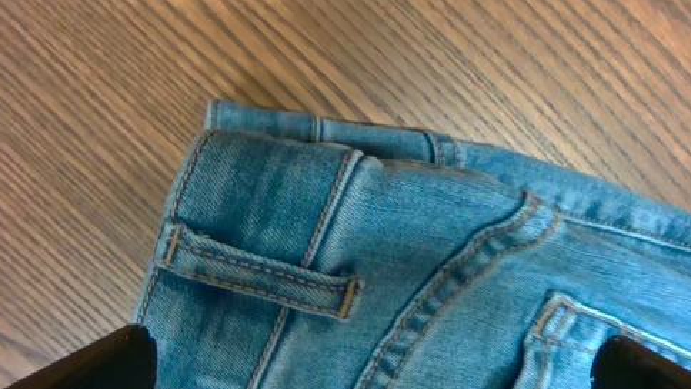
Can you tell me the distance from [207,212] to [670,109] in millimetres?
196

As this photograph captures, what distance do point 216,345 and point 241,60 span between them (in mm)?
109

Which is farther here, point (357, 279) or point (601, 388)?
point (357, 279)

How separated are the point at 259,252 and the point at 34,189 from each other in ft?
0.308

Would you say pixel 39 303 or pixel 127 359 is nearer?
pixel 127 359

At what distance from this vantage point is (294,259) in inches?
6.70

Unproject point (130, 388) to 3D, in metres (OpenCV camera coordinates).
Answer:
(-0.040, 0.037, 0.091)

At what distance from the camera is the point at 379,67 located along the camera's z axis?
0.187 meters

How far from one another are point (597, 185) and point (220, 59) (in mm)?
164

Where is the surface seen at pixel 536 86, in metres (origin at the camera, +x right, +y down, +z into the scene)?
(0.080, -0.045, 0.189)

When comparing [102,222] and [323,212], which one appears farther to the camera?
[102,222]

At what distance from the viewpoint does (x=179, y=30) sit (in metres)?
0.184

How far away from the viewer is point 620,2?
187 millimetres

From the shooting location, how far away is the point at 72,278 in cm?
19.0

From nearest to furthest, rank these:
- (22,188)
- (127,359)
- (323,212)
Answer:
(127,359)
(323,212)
(22,188)

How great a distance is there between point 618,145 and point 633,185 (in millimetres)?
19

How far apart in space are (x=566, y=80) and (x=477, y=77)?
0.126 ft

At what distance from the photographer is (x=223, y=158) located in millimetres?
168

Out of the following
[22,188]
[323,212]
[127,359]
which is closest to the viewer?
[127,359]

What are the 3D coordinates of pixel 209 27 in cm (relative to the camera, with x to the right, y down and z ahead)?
(-5.3, -6.5, 18.5)

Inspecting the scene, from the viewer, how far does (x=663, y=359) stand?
0.076 m

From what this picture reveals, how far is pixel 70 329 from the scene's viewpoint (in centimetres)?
19.1

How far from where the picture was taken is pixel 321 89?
18.7 cm
